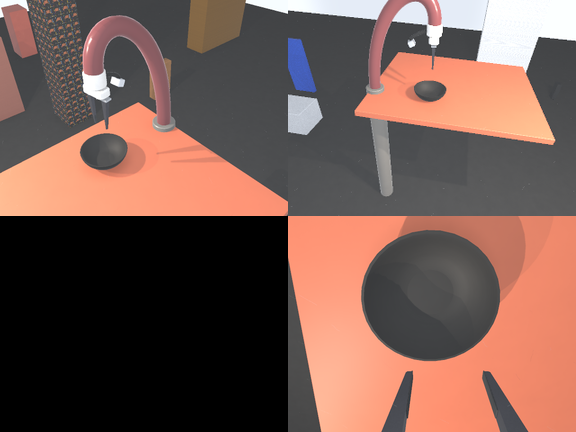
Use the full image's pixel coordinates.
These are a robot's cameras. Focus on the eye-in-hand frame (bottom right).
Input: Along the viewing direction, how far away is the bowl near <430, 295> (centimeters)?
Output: Roughly 27 centimeters.
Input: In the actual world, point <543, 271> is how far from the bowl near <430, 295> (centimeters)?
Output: Roughly 15 centimeters.
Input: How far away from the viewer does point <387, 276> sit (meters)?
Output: Roughly 0.24 meters.
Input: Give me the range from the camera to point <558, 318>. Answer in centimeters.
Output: Roughly 29 centimeters.
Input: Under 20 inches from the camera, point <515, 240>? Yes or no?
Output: Yes.
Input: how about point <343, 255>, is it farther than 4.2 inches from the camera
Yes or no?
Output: Yes.
